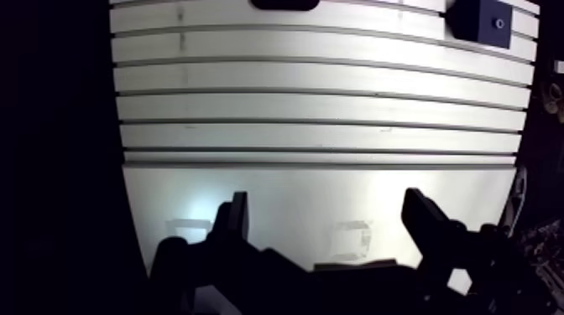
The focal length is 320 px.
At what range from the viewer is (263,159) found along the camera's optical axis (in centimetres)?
54.2

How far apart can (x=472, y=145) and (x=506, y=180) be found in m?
0.14

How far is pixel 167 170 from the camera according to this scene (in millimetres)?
532

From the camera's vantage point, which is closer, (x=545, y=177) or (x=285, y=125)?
(x=285, y=125)

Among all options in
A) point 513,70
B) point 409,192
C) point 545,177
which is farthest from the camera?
point 545,177

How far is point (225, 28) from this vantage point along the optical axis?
0.46 metres

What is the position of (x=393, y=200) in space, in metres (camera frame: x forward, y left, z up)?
(0.572, -0.232, -0.075)

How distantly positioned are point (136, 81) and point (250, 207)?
293 mm

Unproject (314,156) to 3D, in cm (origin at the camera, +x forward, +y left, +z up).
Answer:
(54.3, -7.5, 0.8)

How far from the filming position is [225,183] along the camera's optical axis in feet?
1.79

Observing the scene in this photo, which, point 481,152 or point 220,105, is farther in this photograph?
point 481,152

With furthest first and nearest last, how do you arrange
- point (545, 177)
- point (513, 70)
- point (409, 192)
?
1. point (545, 177)
2. point (513, 70)
3. point (409, 192)

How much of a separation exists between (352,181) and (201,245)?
18.23 inches

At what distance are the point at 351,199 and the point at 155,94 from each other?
0.39 meters

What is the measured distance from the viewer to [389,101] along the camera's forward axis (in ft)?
1.66

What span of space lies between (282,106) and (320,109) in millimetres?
61

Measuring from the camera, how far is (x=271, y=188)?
0.55m

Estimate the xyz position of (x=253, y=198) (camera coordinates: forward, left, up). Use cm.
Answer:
(56.1, 2.9, -6.7)

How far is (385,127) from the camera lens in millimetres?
523

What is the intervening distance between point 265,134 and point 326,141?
0.10 m

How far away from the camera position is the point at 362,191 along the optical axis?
563 millimetres

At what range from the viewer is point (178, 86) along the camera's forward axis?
490 mm
